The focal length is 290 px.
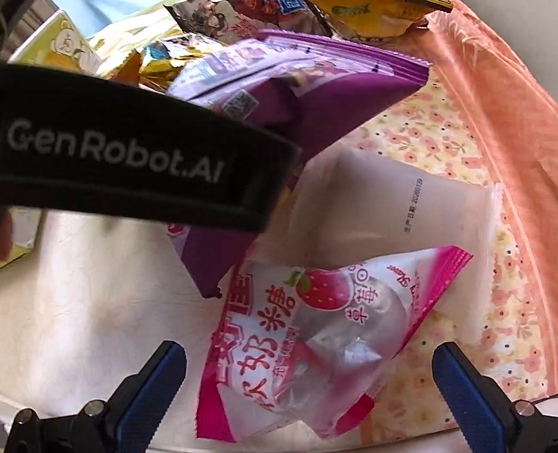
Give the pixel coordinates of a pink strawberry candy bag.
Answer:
(320,346)

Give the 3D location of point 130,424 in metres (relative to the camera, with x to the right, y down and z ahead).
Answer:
(-0.045, 0.054, 0.062)

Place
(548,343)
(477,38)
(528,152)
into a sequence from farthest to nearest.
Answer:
(477,38), (528,152), (548,343)

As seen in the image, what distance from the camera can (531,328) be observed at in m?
0.103

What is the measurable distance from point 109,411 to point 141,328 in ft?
0.326

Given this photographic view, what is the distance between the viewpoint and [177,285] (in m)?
0.162

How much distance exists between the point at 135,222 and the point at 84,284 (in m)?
0.062

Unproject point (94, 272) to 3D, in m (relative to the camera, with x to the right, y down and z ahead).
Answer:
(-0.135, 0.028, 0.180)

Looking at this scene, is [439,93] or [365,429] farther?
[439,93]

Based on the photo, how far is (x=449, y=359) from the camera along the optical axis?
3.22 inches

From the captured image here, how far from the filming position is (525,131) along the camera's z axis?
12.4cm

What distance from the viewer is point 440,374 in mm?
87

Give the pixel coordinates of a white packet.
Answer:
(402, 222)

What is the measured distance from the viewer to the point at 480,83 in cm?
16.7

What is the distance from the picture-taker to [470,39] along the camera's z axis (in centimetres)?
16.0

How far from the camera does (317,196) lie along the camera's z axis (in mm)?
141

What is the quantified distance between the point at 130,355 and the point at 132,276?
0.050 meters

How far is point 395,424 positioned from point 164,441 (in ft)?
0.414

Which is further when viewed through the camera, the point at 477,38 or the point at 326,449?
the point at 477,38
